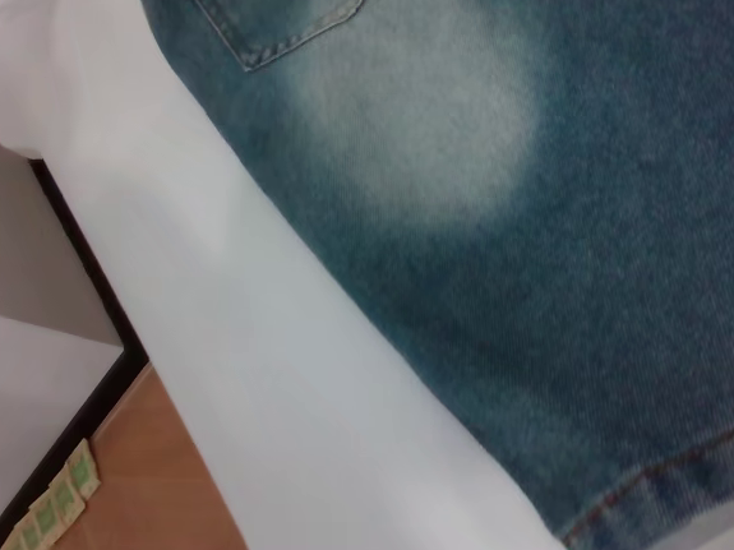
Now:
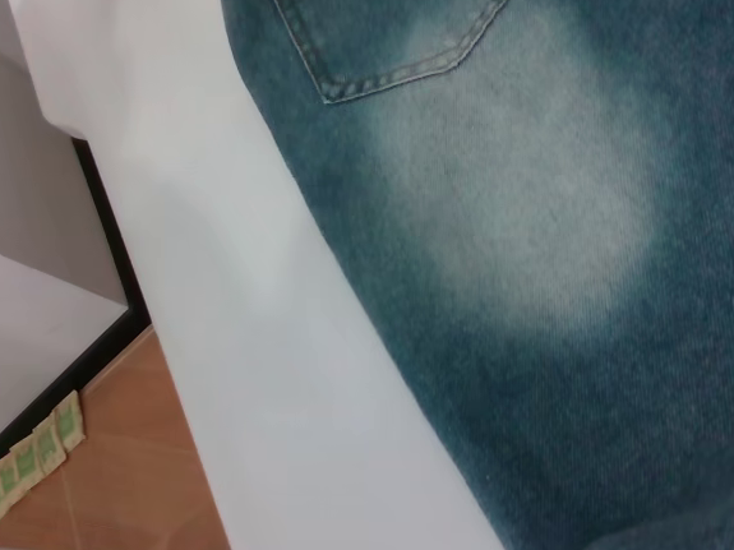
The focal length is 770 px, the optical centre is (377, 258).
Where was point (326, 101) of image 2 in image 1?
[247, 69]
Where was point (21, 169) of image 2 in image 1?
out of view
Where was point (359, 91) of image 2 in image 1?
[274, 54]
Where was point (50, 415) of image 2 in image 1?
[63, 467]
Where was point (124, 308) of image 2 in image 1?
[120, 349]
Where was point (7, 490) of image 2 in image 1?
[31, 549]
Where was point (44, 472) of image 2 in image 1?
[65, 524]
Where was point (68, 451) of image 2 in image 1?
[86, 499]
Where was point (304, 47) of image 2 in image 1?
[222, 27]
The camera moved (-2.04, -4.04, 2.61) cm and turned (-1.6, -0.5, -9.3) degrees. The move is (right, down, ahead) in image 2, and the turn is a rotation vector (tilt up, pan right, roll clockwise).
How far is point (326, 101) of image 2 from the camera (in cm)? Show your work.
Same point in image 1: (247, 69)
Lens distortion: small
Corrected for the turn = (247, 69) rotated by (1.6, 0.5, 9.3) degrees = (287, 28)
Disparity in y = 28 − 101 = -73 px
Pixels from centre = 28 − 258 = -230 px
Depth = (focal length × move down − pixels from centre × move ahead) / disparity = (770 × (-4.04) − (-230) × 2.61) / (-73) = (-3110.8 − (-600.3)) / (-73) = -2510.5 / (-73) = 34.4 cm
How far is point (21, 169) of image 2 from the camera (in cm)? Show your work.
Same point in image 1: out of view, so can't triangulate
Depth ≈ 152.2 cm
